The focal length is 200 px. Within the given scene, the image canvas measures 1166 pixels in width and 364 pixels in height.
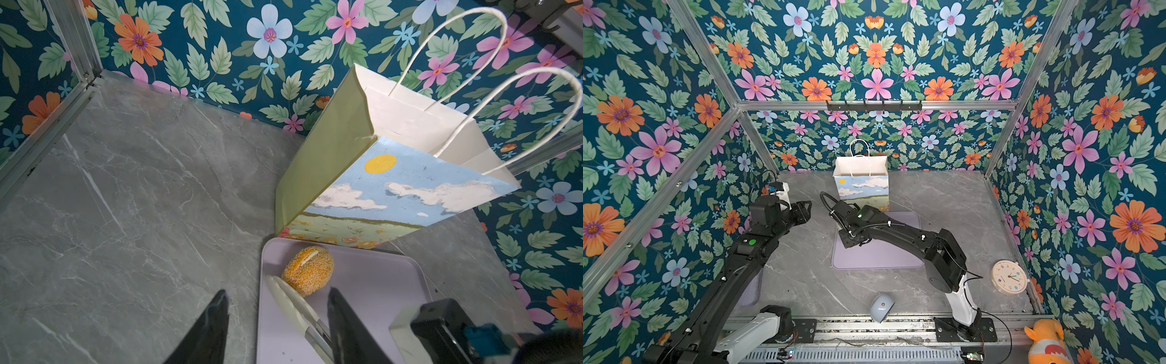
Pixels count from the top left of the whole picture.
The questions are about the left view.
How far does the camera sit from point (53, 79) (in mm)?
392

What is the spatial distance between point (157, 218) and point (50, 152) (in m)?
0.19

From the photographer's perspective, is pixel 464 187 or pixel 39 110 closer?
pixel 464 187

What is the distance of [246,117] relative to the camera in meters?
0.55

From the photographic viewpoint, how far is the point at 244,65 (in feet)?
1.48

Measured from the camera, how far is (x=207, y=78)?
471 mm

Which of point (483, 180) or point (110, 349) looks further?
point (110, 349)

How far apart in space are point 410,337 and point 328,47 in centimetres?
45.8

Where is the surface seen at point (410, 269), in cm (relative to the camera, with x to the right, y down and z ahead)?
(30.1, 18.5, 46.5)

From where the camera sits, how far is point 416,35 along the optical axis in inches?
15.79

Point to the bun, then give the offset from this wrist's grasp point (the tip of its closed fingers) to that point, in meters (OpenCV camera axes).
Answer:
[308,270], offset (0.046, 0.078, 0.229)

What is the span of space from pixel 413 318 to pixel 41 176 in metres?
0.49

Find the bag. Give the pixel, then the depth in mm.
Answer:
[394, 176], 221 mm

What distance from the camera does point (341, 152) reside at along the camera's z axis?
0.737 feet

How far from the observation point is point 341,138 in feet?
0.75

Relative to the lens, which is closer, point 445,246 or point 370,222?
point 370,222

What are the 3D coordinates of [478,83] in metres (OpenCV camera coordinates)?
(0.465, -0.218, 0.474)

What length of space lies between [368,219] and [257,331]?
22.7 centimetres

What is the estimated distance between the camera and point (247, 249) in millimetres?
360
